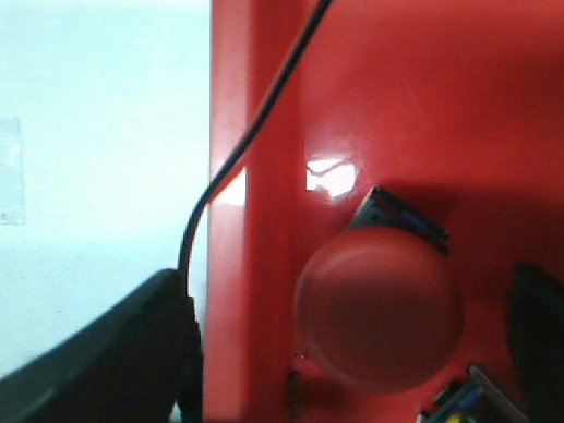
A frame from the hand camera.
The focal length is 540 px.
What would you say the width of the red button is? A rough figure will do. 4 cm
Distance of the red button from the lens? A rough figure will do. 12 cm
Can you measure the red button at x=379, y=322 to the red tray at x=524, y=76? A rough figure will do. 11 cm
